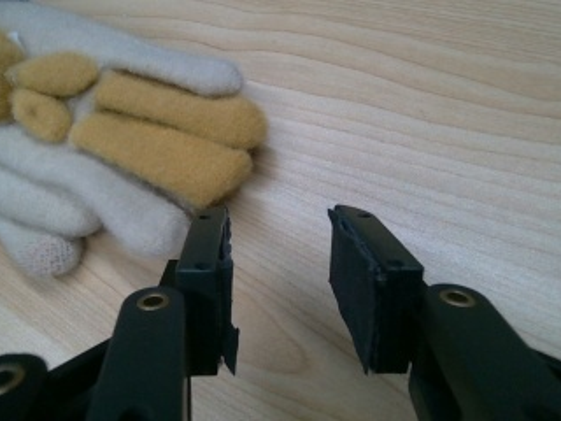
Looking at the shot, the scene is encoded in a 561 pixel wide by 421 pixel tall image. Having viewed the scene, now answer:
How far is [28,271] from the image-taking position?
13.7 cm

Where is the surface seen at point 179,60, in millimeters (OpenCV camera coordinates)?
(-38, -57, 142)

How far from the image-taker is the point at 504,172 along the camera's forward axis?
0.14 metres

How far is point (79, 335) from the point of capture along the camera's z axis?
5.09 inches

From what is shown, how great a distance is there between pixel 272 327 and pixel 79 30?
0.14 meters

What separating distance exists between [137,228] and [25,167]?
0.06 m

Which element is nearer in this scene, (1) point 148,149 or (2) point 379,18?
(1) point 148,149

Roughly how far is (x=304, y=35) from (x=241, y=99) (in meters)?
0.06

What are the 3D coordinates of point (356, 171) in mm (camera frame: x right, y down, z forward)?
(28, -15, 146)

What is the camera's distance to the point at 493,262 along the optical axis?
0.419ft

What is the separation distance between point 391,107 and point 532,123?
0.05 m

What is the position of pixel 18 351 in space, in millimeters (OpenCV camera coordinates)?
(-95, 51, 129)

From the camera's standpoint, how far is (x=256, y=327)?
0.411 feet

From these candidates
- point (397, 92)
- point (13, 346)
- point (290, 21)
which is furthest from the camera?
point (290, 21)

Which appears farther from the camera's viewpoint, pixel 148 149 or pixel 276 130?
pixel 276 130

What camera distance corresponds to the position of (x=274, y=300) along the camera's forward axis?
129mm

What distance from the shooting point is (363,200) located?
14.1 cm

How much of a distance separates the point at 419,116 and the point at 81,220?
13.5 centimetres

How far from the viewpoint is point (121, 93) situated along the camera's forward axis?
138 millimetres

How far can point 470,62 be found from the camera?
0.529 ft

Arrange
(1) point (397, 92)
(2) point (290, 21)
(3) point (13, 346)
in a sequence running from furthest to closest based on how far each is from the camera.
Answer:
(2) point (290, 21), (1) point (397, 92), (3) point (13, 346)

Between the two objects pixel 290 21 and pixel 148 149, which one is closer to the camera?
pixel 148 149

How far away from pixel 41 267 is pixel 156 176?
5.6 centimetres
